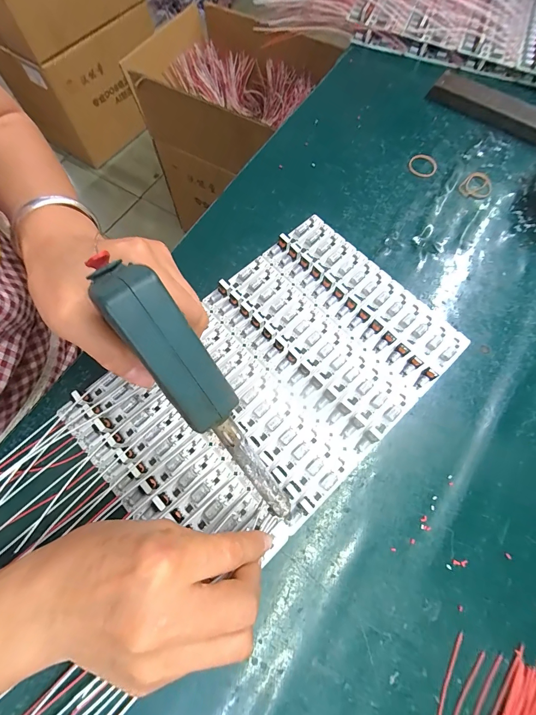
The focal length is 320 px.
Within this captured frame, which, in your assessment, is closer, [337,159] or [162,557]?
[162,557]

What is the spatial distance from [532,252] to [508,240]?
25mm

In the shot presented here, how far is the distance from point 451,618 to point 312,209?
359mm

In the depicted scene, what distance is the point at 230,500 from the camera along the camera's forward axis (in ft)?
0.78

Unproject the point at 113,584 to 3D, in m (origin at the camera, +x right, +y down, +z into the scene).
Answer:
(-0.072, 0.106, 0.149)

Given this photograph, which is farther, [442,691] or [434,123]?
[434,123]

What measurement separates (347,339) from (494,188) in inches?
9.88

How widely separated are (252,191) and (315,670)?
40.7cm

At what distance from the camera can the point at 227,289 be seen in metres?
0.29

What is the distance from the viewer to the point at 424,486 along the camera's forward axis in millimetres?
243

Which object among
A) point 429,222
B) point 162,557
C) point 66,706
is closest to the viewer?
point 162,557

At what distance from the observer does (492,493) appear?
0.24m

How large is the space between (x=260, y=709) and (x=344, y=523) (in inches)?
4.77

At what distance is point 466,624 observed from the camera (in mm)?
214

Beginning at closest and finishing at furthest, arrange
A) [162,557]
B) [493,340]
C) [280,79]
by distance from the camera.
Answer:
1. [162,557]
2. [493,340]
3. [280,79]

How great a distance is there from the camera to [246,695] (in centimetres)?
20.2

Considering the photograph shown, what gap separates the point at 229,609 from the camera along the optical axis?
0.16 meters

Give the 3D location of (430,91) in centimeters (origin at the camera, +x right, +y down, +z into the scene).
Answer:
(20.4, -33.2, 39.9)

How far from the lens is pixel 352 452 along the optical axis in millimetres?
251

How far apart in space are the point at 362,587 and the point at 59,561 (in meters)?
0.19

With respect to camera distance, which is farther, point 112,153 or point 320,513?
point 112,153

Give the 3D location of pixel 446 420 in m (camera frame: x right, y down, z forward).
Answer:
(0.145, 0.051, 0.259)

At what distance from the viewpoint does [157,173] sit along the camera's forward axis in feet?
4.43
